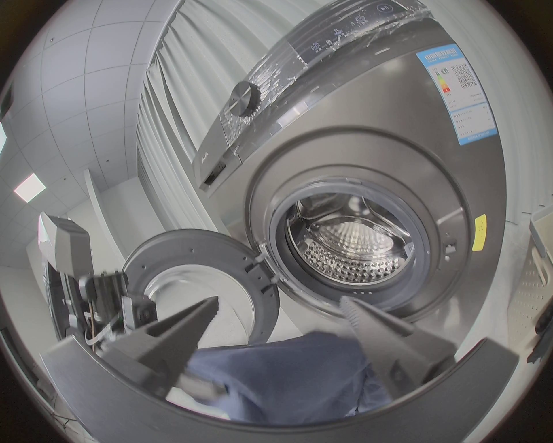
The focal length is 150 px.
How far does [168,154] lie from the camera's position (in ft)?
4.24

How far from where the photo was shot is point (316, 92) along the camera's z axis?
0.486ft

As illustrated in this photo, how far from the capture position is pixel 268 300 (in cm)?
38.1

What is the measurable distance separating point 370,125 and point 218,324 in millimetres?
505

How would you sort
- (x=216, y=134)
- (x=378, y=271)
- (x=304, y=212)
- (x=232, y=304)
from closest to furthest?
(x=216, y=134)
(x=232, y=304)
(x=378, y=271)
(x=304, y=212)

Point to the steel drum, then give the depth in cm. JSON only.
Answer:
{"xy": [351, 242], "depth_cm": 54.0}

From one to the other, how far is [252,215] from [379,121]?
30.6 centimetres

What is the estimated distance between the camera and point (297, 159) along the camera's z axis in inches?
8.81

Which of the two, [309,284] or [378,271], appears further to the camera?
[378,271]

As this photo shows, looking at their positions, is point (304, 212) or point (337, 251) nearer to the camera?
point (337, 251)

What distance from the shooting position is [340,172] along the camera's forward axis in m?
0.20

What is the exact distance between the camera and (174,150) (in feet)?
3.86

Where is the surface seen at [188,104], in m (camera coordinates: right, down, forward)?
(-0.752, -0.990, 0.959)

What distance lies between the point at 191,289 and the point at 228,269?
102mm

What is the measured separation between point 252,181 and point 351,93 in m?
0.22

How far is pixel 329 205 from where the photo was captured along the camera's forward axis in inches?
21.69

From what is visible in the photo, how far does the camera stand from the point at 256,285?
1.219ft

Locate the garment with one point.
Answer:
(288, 375)

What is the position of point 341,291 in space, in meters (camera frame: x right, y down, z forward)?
(0.178, 0.196, 0.373)
